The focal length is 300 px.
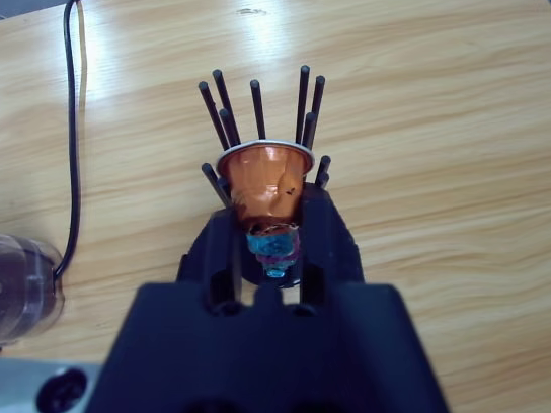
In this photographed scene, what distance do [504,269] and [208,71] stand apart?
0.375 meters

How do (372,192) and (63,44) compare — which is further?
(63,44)

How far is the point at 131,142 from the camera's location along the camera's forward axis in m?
0.331

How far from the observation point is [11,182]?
12.59 inches

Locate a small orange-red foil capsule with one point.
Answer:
(265, 178)

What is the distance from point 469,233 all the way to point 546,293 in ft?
0.286

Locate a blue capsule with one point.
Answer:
[273,245]

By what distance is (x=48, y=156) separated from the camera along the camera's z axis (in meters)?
0.328

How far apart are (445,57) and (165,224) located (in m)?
0.365

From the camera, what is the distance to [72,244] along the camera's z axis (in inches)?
11.66

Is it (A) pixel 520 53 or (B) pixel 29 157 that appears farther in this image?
(A) pixel 520 53

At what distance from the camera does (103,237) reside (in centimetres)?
30.2

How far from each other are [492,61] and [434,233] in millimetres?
221

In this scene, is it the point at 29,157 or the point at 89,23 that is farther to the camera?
the point at 89,23

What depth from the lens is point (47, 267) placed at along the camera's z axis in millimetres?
273

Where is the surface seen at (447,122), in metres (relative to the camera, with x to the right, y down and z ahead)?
(0.185, -0.090, 0.333)

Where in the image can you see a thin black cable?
[73, 113]

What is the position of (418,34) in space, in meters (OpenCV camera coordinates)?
(0.168, -0.202, 0.364)

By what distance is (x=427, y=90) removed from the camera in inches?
13.53

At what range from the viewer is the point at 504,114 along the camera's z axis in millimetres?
334
